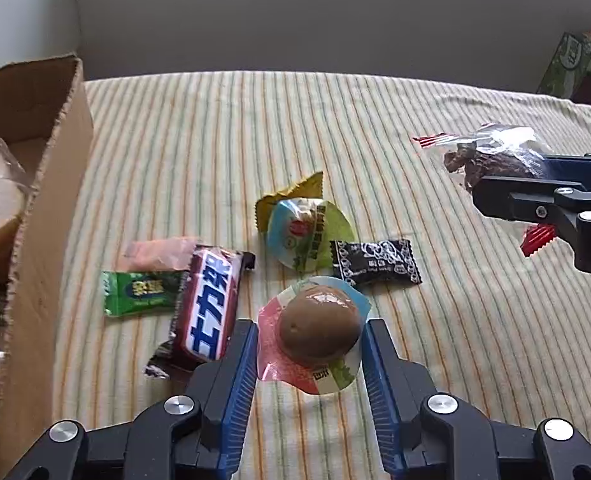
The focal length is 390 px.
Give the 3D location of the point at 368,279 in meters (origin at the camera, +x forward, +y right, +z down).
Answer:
(0.206, 0.039, 0.021)

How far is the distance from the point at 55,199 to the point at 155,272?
65 mm

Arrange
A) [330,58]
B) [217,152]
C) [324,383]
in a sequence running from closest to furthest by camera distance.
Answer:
[324,383] → [217,152] → [330,58]

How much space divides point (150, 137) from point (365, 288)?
0.18 metres

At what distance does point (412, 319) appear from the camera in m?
0.20

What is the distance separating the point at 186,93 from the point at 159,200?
0.12m

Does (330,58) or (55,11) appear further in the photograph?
(330,58)

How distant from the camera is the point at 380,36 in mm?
712

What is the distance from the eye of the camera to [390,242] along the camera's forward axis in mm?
221

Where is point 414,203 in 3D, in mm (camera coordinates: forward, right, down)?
(251, 78, -24)

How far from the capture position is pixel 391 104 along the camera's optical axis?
1.057 feet

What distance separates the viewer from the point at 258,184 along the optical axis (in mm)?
244

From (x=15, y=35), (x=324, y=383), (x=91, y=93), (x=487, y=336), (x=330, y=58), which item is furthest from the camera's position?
(x=330, y=58)

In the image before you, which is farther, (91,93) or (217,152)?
(91,93)

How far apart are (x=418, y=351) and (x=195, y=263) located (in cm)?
11.7

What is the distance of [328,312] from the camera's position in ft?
0.38

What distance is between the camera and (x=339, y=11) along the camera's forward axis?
2.166 feet

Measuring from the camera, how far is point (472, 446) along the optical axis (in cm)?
6.1

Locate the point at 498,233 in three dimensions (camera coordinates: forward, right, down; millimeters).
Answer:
(243, 139, -4)

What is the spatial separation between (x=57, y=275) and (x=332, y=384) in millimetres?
149

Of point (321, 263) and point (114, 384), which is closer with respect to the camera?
point (114, 384)

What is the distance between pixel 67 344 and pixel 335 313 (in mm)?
136

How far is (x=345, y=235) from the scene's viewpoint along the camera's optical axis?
21.1 cm
